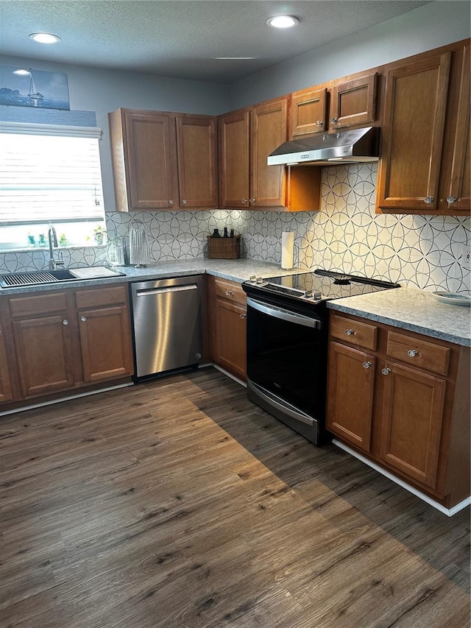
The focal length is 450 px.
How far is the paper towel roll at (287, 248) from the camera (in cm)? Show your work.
Endpoints: (288, 231), (287, 269)
True span ~ 30.7 cm
Span in the image = sqrt((288 - 287)**2 + (269 - 231)**2) = 38 px
Distance from the camera = focal length * true span / span in the image = 450 * 30.7 / 38 = 363.6 cm
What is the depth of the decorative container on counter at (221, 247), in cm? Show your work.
Endpoints: (206, 247), (240, 247)
True span ~ 32.4 cm
Span in the image = 240 - 206 = 34 px
Distance from the camera = focal length * true span / span in the image = 450 * 32.4 / 34 = 428.8 cm
